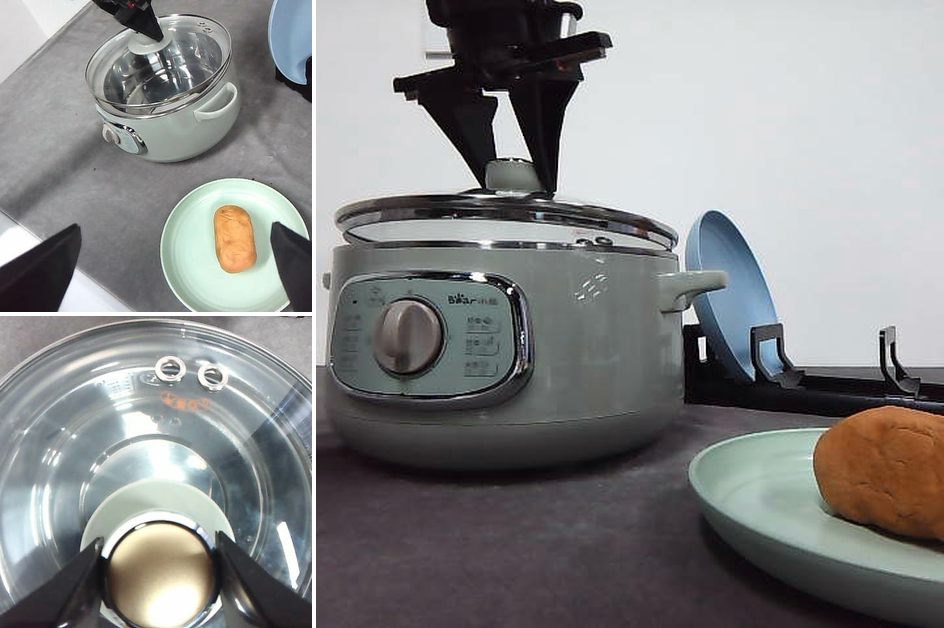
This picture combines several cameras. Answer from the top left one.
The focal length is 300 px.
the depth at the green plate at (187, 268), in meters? 0.425 m
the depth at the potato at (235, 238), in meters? 0.391 m
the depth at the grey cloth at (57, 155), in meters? 0.634 m
